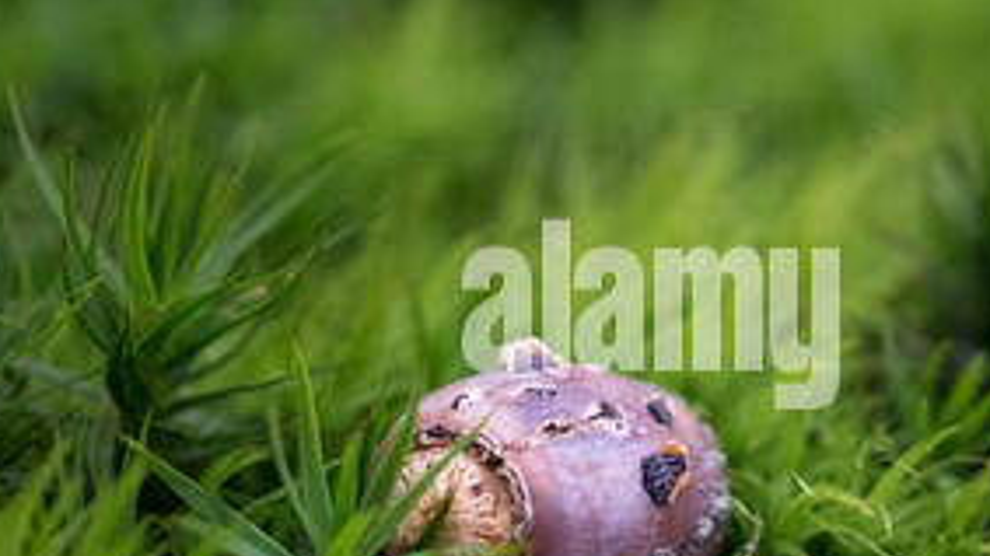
Determine whether point (816, 312) or the purple acorn is closer to the camera. Tell me briefly.
Going with the purple acorn.
Please determine how far apart point (767, 470) and the purple acorn near (575, 480) are. Tell me briefly.
roughly 2.1 centimetres
What's the z-distance of point (547, 529) from the camera? Answer in a sentence.
I'd estimate 12.7 centimetres.
distance camera point (767, 470)
Tell me briefly.
Roughly 14.5 centimetres.
